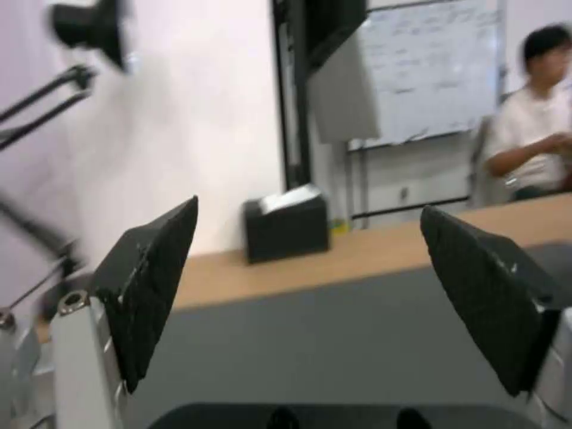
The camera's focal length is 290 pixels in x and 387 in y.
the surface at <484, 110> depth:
2950 millimeters
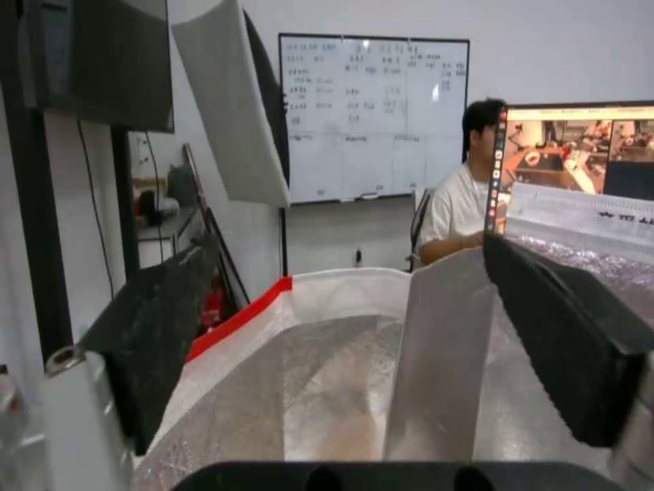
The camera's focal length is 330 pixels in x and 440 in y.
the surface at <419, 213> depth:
1972 millimeters
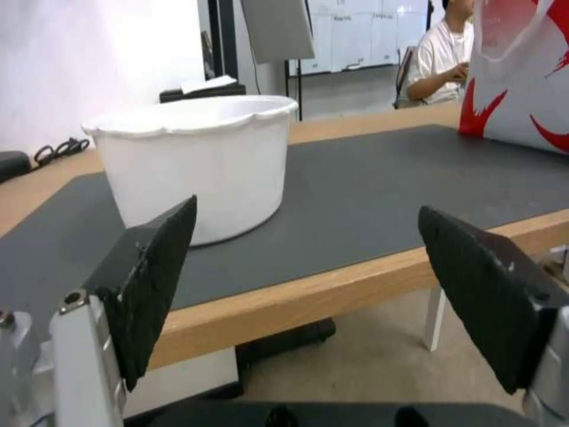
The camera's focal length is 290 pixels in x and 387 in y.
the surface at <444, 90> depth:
1921 millimeters
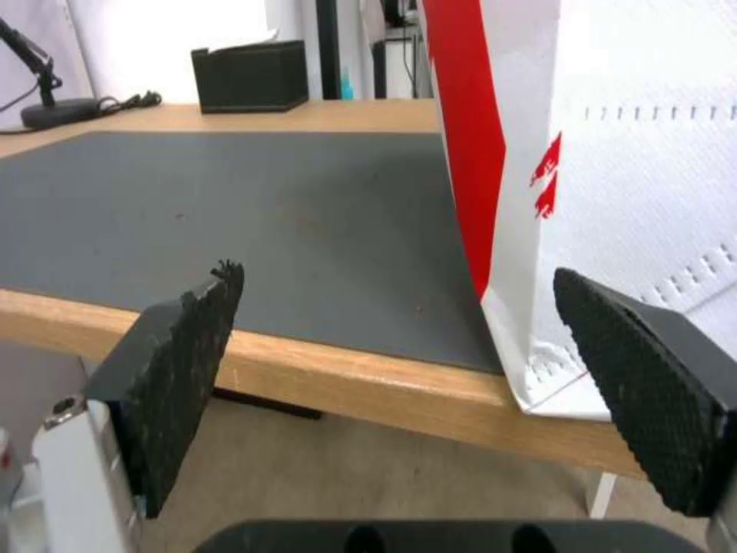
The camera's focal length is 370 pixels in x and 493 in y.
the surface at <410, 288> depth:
269 millimeters
